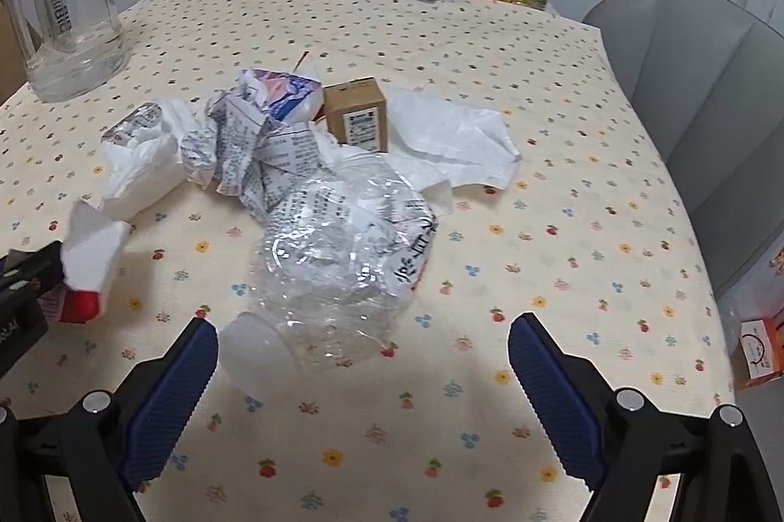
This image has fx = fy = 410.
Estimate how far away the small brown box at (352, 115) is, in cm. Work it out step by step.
True size ~ 3.5 cm
Opposite edges: (324, 117), (387, 114)
Size in the image = sqrt((387 - 324)**2 + (117 - 114)**2) = 63 px
Distance = focal length * true size / size in the image = 410 * 3.5 / 63 = 22.8 cm
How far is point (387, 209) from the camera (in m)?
0.171
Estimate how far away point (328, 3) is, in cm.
47.5
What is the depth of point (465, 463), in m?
0.133
